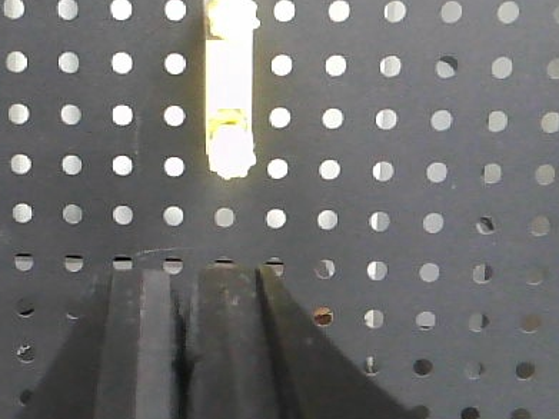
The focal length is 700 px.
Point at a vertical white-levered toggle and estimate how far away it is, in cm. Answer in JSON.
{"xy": [229, 82], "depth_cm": 20.5}
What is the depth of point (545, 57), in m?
0.206
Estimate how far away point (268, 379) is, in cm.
8.8
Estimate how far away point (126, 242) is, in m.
0.219
